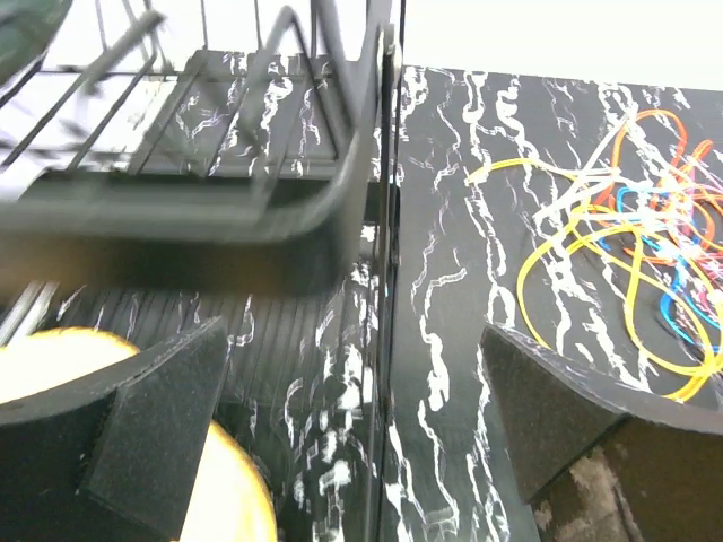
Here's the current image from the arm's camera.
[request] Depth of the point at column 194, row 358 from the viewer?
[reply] 11.8 cm
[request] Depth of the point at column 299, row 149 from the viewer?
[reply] 43.6 cm
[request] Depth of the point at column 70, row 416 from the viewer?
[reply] 6.7 cm
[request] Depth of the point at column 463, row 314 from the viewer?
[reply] 33.2 cm
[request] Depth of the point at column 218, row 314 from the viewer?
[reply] 32.3 cm
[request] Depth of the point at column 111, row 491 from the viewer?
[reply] 7.8 cm
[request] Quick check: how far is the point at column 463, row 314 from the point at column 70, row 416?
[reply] 29.1 cm
